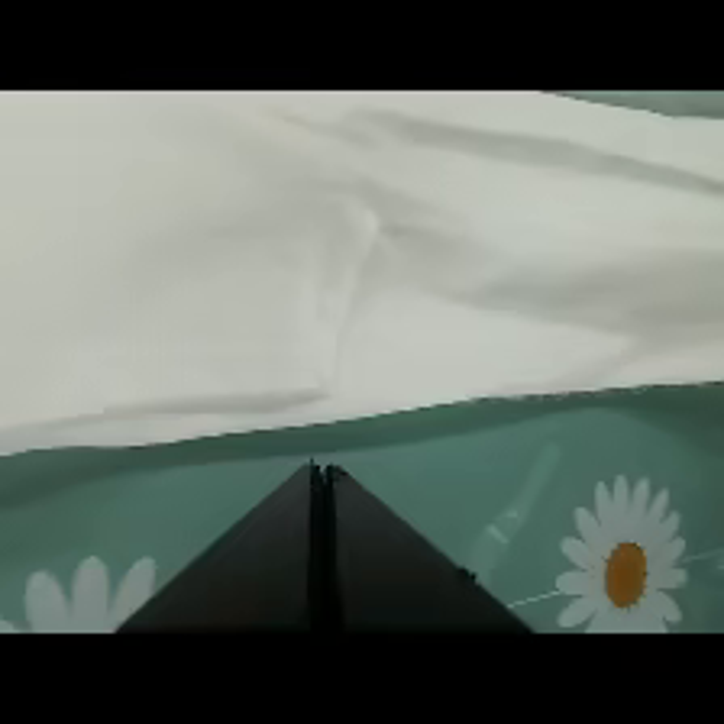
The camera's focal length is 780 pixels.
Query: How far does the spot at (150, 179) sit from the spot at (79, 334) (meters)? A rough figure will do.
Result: Roughly 0.07 meters.
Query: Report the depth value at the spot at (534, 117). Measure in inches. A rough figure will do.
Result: I'd estimate 17 inches.
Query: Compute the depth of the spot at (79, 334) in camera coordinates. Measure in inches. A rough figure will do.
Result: Maybe 12 inches.
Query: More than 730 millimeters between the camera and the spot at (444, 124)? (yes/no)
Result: no
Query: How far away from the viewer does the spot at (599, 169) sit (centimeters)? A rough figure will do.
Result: 46 centimeters from the camera.
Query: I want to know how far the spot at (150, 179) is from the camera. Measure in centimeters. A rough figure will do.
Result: 32 centimeters.
